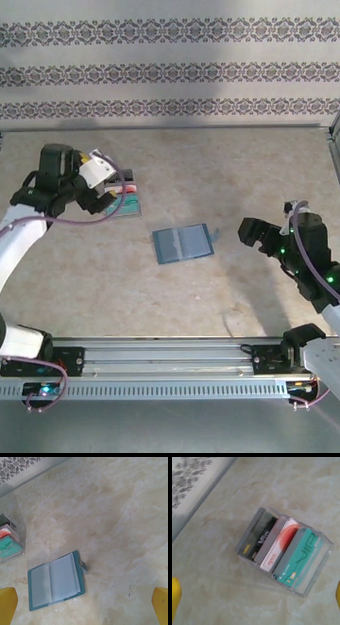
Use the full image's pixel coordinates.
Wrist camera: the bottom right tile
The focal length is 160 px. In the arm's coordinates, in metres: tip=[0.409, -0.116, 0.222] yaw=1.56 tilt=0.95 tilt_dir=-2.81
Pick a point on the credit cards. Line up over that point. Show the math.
Credit cards: at (285, 547)
Spot straight below the gripper: (310, 596)
Error right in the image ≈ -0.022 m
Error up in the image ≈ 0.071 m
Image right, in the arm's axes = (cos(yaw), sin(yaw)) = (cos(1.56), sin(1.56)) = (0.011, 1.000)
Image up, in the arm's axes = (-sin(yaw), cos(yaw)) = (-1.000, 0.011)
Move = error right · image right + error up · image up = -0.022 · (0.011, 1.000) + 0.071 · (-1.000, 0.011) = (-0.071, -0.021) m
New position = tip + move = (0.409, -0.116) + (-0.071, -0.021) = (0.338, -0.137) m
Distance to move = √((-0.071)² + (-0.021)²) = 0.074 m
Lined up before the move (within 0.02 m)? 0.074 ≥ 0.02, so no
